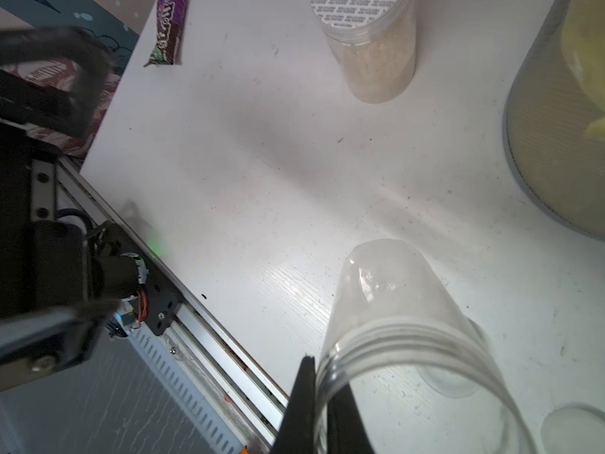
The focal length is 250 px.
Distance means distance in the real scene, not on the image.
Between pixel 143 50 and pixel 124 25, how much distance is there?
0.339ft

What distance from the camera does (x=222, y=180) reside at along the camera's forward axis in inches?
15.10

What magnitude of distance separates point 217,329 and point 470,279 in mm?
329

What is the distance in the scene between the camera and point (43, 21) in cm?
43.9

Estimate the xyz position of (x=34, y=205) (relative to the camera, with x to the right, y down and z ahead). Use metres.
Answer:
(-0.145, -0.011, 0.150)

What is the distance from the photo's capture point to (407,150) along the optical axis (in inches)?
11.08

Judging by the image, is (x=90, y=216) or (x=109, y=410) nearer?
(x=109, y=410)

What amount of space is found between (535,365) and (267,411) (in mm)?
302

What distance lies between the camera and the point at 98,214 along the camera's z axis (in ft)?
1.607

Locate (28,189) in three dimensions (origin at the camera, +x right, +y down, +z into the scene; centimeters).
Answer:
(-14.8, -1.9, 15.0)

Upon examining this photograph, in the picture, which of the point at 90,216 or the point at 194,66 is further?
the point at 90,216

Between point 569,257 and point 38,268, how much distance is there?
1.272 ft

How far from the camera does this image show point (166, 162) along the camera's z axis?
16.98 inches

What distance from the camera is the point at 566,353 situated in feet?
0.709

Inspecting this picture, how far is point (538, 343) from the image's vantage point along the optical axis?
0.225 m

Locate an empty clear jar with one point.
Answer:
(399, 314)

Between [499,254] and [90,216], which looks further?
[90,216]

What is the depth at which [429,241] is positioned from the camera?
0.876ft
